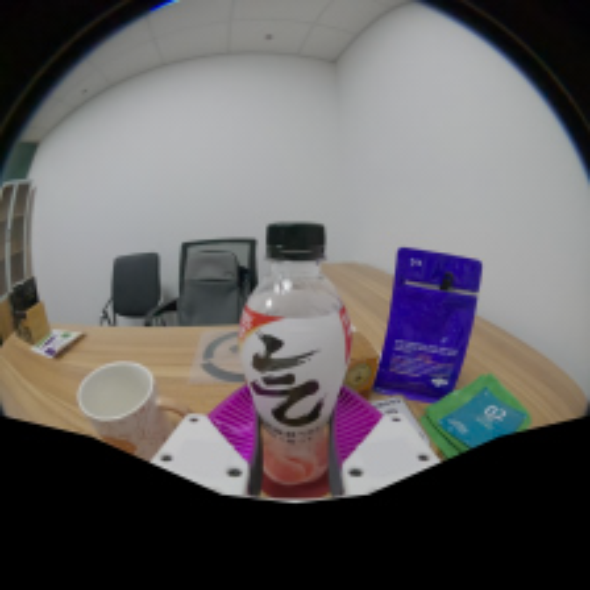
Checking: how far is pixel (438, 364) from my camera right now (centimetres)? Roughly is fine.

25

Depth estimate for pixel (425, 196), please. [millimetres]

773

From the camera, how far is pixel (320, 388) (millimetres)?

96

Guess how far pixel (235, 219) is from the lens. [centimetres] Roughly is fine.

145

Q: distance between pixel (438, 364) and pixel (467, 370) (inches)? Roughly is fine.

5

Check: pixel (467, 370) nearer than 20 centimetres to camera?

no

